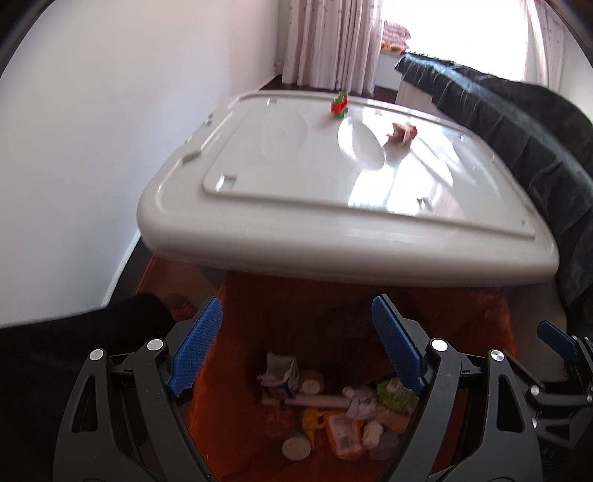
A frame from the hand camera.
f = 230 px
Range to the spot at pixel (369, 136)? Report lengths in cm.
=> around 33.4 cm
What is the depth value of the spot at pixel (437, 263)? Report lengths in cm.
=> around 18.2 cm
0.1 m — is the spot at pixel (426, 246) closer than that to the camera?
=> no
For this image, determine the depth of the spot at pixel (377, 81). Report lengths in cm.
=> around 161.6 cm
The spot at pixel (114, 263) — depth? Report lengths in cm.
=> around 42.5 cm
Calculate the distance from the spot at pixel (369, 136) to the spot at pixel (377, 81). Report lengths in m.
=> around 1.908 m
